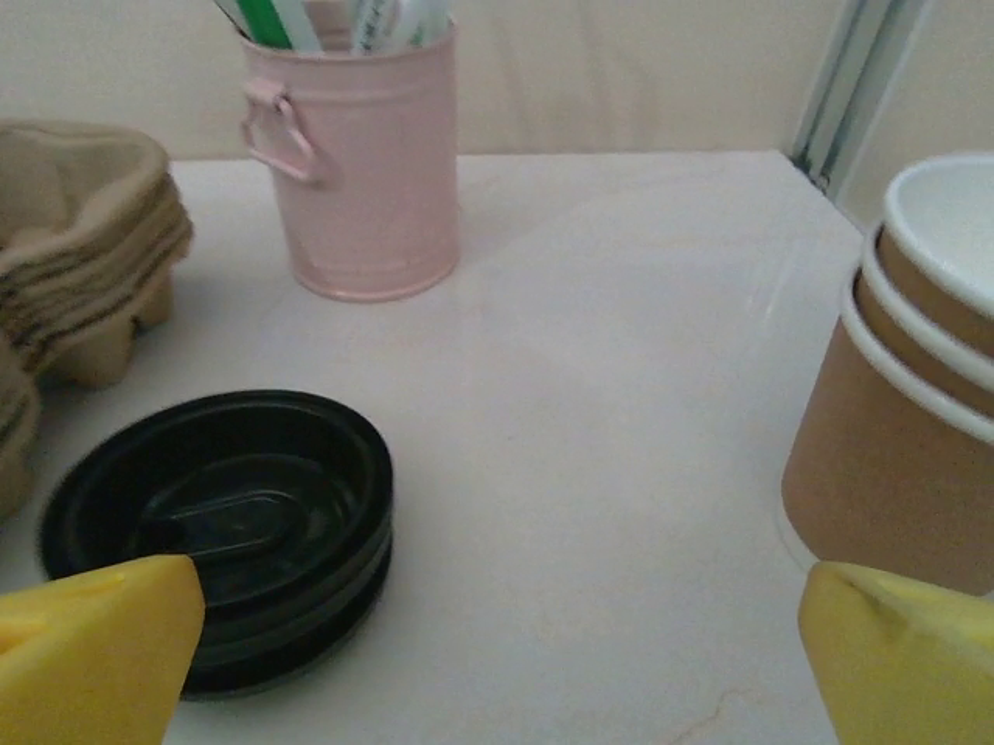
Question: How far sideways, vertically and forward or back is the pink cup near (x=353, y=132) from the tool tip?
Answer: left: 60 millimeters, up: 48 millimeters and forward: 195 millimeters

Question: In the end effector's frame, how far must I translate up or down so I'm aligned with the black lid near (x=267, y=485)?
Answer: down: 49 millimeters

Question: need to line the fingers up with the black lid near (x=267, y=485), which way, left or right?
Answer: left

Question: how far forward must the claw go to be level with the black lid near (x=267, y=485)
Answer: approx. 91 millimeters

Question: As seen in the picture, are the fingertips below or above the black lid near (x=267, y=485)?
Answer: below

